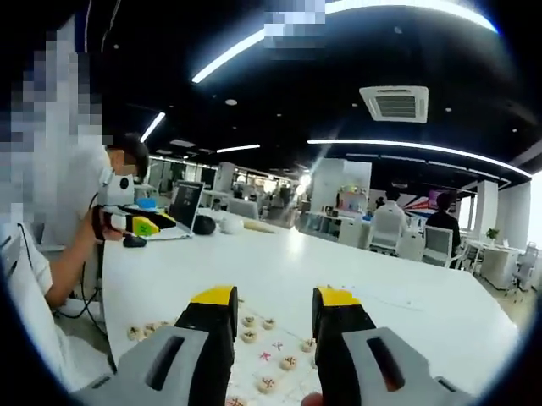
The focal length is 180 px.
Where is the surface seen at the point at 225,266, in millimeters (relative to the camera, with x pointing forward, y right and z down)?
(564, -163, 206)

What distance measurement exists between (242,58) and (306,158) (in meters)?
3.825

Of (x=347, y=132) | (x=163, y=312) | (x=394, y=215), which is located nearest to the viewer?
(x=163, y=312)

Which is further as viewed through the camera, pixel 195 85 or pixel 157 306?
pixel 195 85

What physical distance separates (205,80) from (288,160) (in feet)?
11.758

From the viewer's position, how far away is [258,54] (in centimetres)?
165.3

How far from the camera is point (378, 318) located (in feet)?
1.052

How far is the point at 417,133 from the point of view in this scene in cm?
254.1

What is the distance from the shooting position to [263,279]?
1.677ft

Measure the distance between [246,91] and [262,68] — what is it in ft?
2.382

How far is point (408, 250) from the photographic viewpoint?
220.5 cm

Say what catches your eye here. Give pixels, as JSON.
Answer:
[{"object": "board sheet", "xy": [275, 359]}]

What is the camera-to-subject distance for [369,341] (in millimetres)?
47

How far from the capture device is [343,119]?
9.842 ft

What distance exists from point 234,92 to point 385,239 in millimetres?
3432

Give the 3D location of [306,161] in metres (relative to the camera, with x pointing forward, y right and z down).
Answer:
(5.275, 0.966, -1.305)

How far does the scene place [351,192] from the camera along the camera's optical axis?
12.941 ft

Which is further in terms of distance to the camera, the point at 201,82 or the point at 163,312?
the point at 201,82
